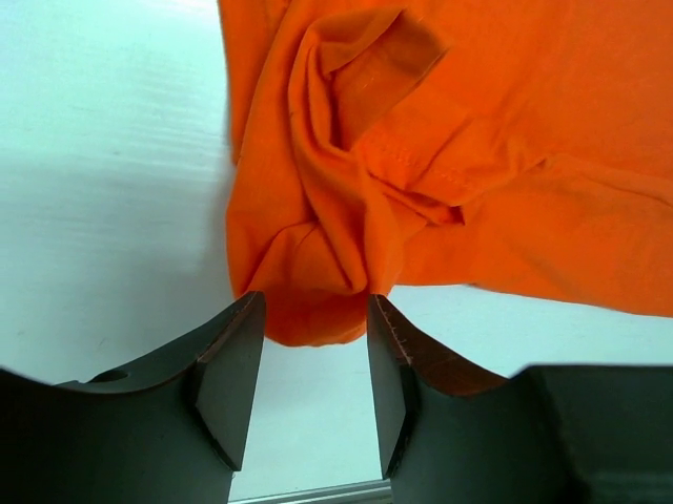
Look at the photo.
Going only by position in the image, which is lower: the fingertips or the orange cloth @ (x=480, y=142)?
The fingertips are lower in the image.

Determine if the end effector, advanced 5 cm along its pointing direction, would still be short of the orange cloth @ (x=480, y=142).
Yes

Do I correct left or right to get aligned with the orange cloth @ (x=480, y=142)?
Confirmed: right.

